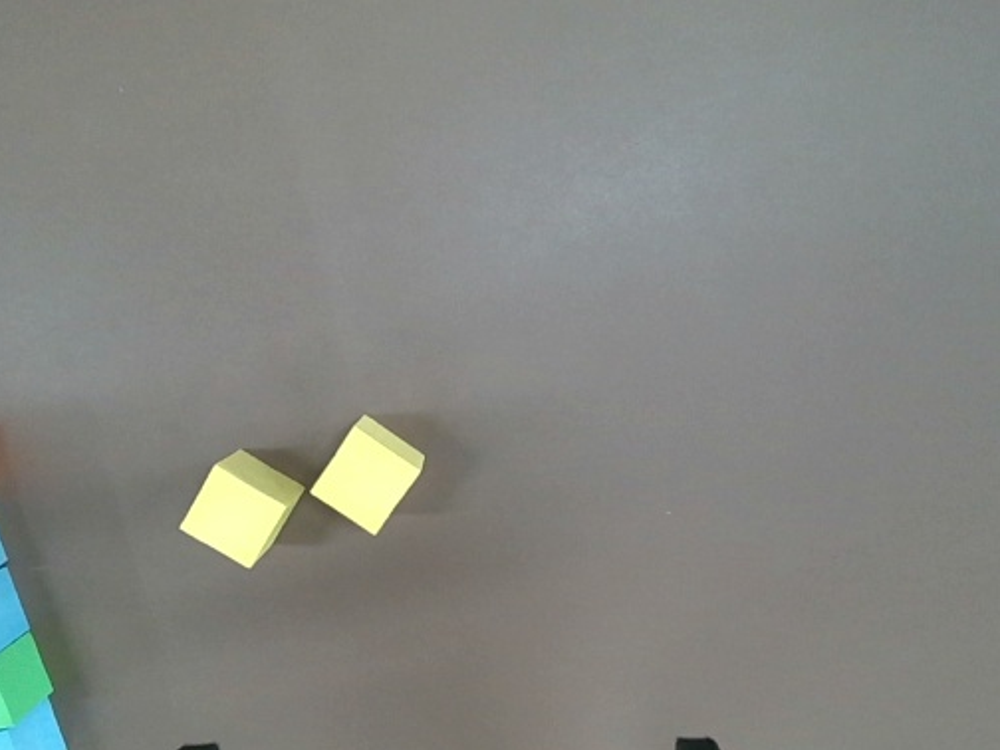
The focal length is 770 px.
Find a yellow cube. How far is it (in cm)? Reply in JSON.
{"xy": [374, 467], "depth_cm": 57.5}
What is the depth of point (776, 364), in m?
0.62
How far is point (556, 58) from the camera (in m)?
0.57
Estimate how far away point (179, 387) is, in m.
0.62
